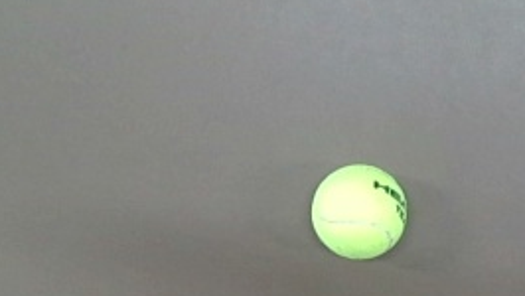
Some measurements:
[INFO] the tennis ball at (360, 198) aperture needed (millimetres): 63
